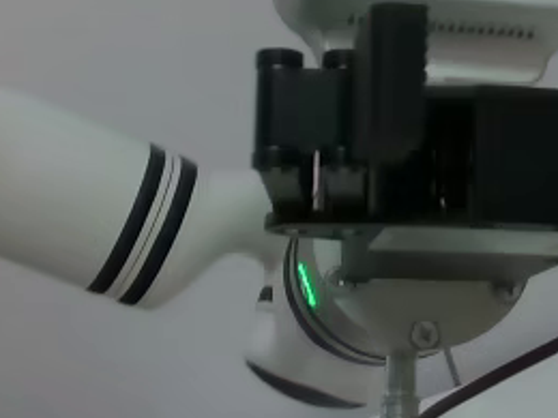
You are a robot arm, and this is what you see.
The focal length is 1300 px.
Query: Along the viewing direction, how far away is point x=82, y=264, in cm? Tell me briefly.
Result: Point x=82, y=264 has a depth from the camera of 52cm.
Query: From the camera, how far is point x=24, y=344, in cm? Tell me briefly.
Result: The camera sees point x=24, y=344 at a depth of 87cm.
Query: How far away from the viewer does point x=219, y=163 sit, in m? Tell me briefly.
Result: Seen from the camera, point x=219, y=163 lies at a depth of 0.86m.
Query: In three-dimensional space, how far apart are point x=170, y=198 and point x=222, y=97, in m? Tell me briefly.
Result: Point x=170, y=198 and point x=222, y=97 are 0.34m apart.
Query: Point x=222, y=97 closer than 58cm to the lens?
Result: no
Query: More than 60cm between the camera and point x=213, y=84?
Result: yes
